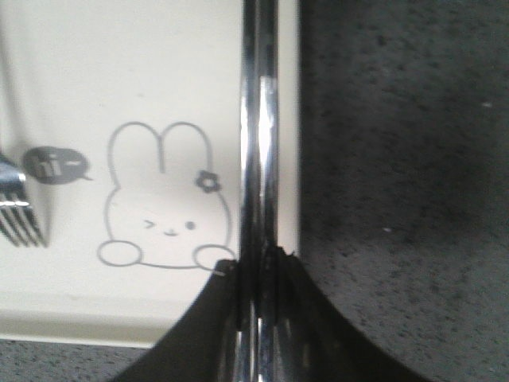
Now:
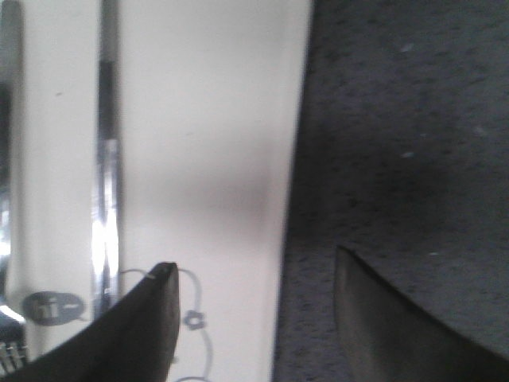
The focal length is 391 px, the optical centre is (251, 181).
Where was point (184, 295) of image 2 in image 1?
[196, 153]
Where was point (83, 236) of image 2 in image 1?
[79, 82]
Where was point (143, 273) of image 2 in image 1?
[149, 126]
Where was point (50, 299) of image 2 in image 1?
[50, 155]
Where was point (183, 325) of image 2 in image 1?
[196, 186]
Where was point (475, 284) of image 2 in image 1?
out of view
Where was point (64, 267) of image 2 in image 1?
[62, 119]
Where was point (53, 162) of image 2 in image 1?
out of view
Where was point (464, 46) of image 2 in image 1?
out of view
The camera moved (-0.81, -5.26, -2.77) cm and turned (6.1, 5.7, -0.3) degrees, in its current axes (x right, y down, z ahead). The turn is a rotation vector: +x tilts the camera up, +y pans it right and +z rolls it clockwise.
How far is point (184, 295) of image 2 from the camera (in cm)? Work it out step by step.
In image 1: (196, 153)
Lens distortion: small
Corrected for the turn = (196, 153) rotated by (-6.1, -5.7, 0.3) degrees = (156, 194)
Disparity in y = 194 - 295 = -101 px
Pixels from centre = 194 - 181 = 13 px
Depth = (focal length · move down - pixels from centre · move ahead) / disparity = (391 · (-5.26) - 13 · (-2.77)) / (-101) = (-2056.66 - (-36.01)) / (-101) = -2020.65 / (-101) = 20.0 cm
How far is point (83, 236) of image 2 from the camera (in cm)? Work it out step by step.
In image 1: (79, 82)
Lens distortion: small
Corrected for the turn = (79, 82) rotated by (-6.1, -5.7, 0.3) degrees = (35, 120)
Disparity in y = 120 - 236 = -116 px
Pixels from centre = 120 - 181 = -61 px
Depth = (focal length · move down - pixels from centre · move ahead) / disparity = (391 · (-5.26) - (-61) · (-2.77)) / (-116) = (-2056.66 - 168.97) / (-116) = -2225.63 / (-116) = 19.2 cm
